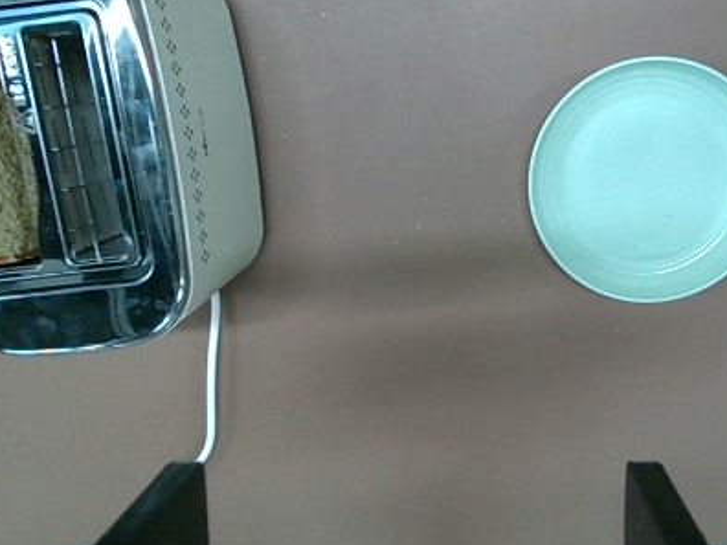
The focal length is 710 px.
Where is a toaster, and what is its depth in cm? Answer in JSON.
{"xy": [109, 43], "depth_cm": 39.9}
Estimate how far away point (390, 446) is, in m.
0.636
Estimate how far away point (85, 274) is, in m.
0.425
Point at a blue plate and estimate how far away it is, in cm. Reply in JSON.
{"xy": [654, 155], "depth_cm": 58.3}
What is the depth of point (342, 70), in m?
0.579
